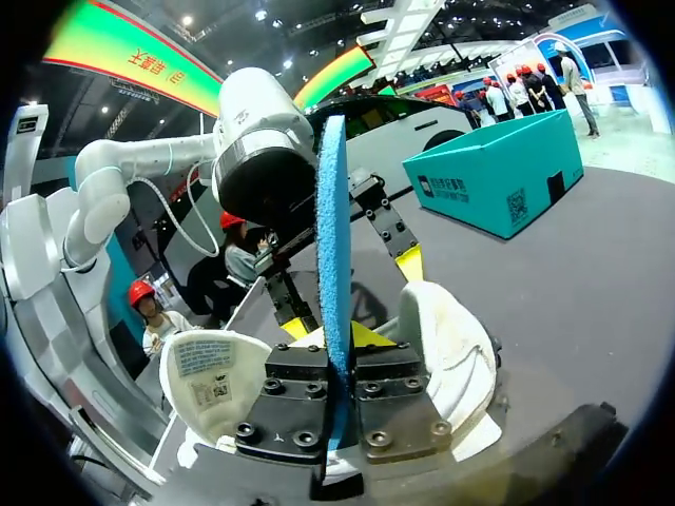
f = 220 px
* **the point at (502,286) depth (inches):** 7.9
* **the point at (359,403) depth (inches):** 2.4
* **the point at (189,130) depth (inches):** 179.1
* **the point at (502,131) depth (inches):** 16.6
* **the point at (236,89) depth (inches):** 8.7
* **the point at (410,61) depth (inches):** 204.9
